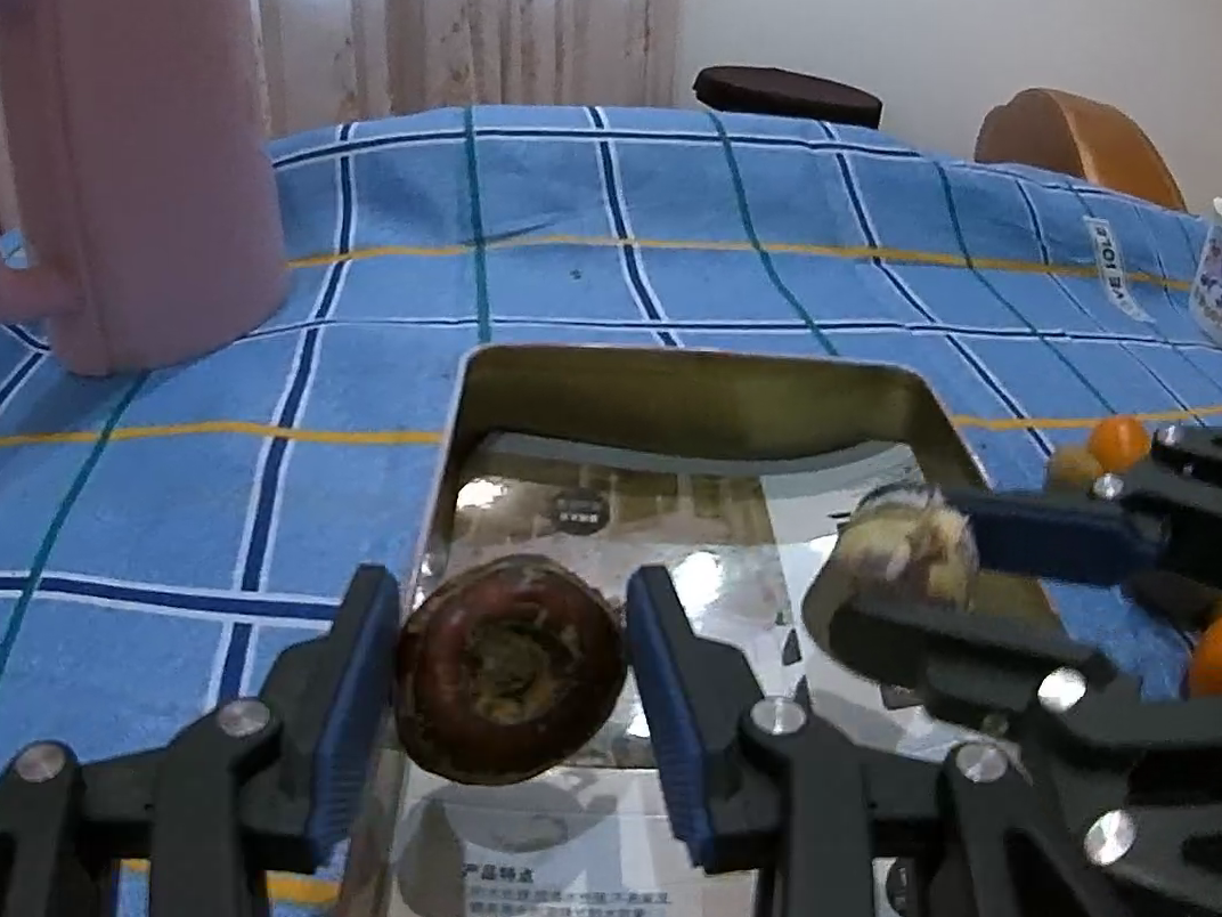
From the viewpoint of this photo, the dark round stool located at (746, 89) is 1824 mm away.
